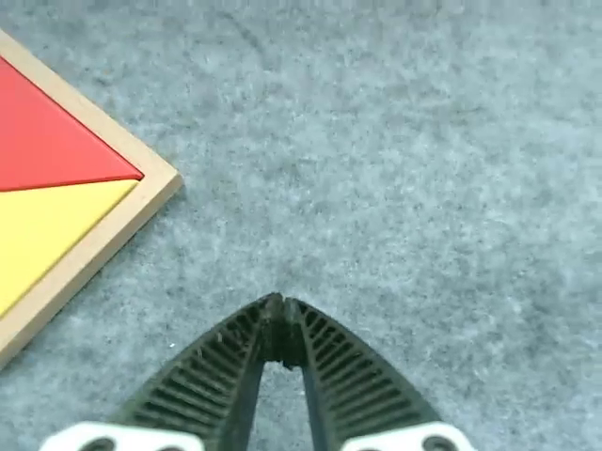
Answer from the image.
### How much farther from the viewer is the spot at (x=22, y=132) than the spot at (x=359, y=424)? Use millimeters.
93

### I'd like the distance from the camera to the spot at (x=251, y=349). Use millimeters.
101

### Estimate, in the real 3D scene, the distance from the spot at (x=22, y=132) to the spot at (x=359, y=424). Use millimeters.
174

